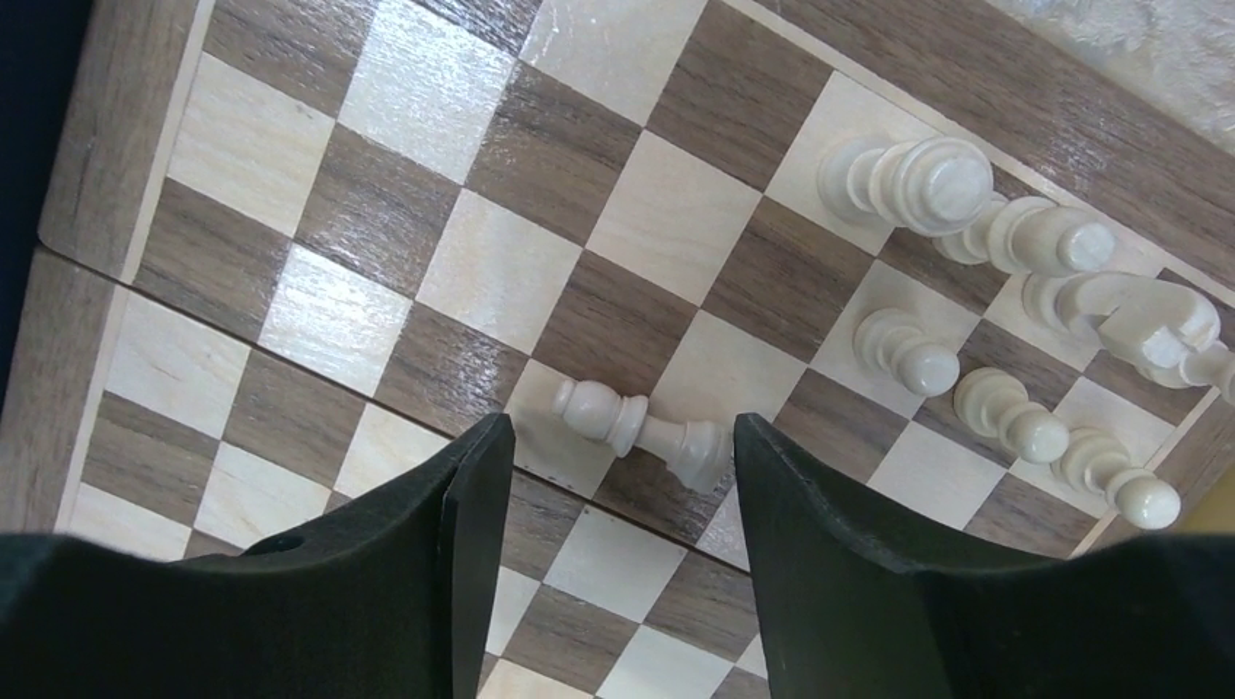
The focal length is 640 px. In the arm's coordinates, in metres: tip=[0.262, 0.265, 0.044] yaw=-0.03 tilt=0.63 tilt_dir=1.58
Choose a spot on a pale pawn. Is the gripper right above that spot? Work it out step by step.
Pale pawn: at (610, 418)
Where the gripper would land: (623, 416)
Offset right in the picture ~ -0.003 m
Offset up in the picture ~ 0.000 m
Picture right, in the arm's axes = (cos(yaw), sin(yaw)) = (cos(-0.03), sin(-0.03)) = (1.000, -0.030)
Picture up, in the arm's axes = (-sin(yaw), cos(yaw)) = (0.030, 1.000)
Move = offset right * picture right + offset up * picture up = -0.003 * (1.000, -0.030) + 0.000 * (0.030, 1.000) = (-0.003, 0.000) m
New position = tip + move = (0.262, 0.265) + (-0.003, 0.000) = (0.259, 0.265) m
Distance to move = sqrt((-0.003)**2 + 0.000**2) = 0.003 m
Lined up (within 0.02 m)? 0.003 < 0.02, so yes
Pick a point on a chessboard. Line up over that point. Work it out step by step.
Chessboard: at (487, 207)
Where the gripper would land: (623, 416)
Offset right in the picture ~ -0.031 m
Offset up in the picture ~ 0.050 m
Picture right, in the arm's axes = (cos(yaw), sin(yaw)) = (cos(-0.03), sin(-0.03)) = (1.000, -0.030)
Picture up, in the arm's axes = (-sin(yaw), cos(yaw)) = (0.030, 1.000)
Move = offset right * picture right + offset up * picture up = -0.031 * (1.000, -0.030) + 0.050 * (0.030, 1.000) = (-0.029, 0.051) m
New position = tip + move = (0.262, 0.265) + (-0.029, 0.051) = (0.233, 0.316) m
Distance to move = sqrt((-0.029)**2 + 0.051**2) = 0.059 m
Lined up before moving (within 0.02 m)? 0.059 >= 0.02, so no
